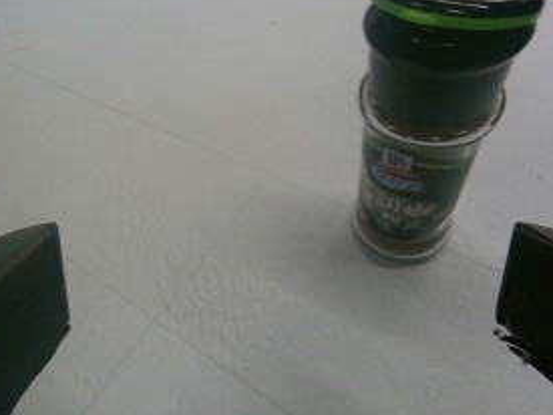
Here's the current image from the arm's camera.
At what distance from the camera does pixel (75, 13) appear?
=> Depth: 34.9 centimeters.
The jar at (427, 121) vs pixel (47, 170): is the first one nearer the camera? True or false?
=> True
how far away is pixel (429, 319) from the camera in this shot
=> Roughly 17.9 centimeters.
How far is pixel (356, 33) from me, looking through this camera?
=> It's 28.9 centimeters away.
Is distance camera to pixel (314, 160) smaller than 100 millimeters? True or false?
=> False
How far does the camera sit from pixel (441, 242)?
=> The camera is 19.2 centimeters from pixel (441, 242).
